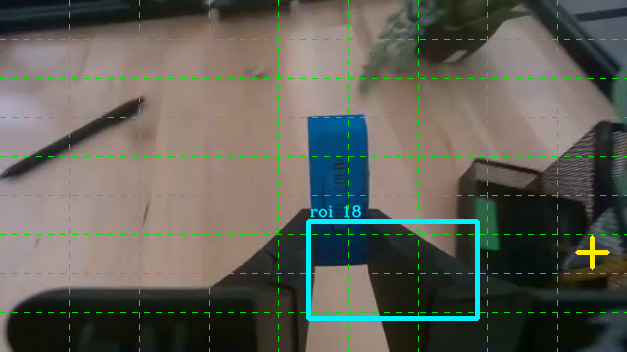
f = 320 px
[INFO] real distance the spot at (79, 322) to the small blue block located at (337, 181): 8 centimetres
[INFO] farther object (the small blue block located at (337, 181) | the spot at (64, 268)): The spot at (64, 268)
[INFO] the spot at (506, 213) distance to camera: 27 centimetres
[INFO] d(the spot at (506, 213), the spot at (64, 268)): 37 centimetres
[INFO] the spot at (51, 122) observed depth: 33 centimetres
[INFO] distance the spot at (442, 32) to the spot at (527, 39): 16 centimetres
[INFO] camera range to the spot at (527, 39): 39 centimetres
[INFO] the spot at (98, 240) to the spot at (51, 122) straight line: 16 centimetres
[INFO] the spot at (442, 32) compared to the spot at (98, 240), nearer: The spot at (98, 240)
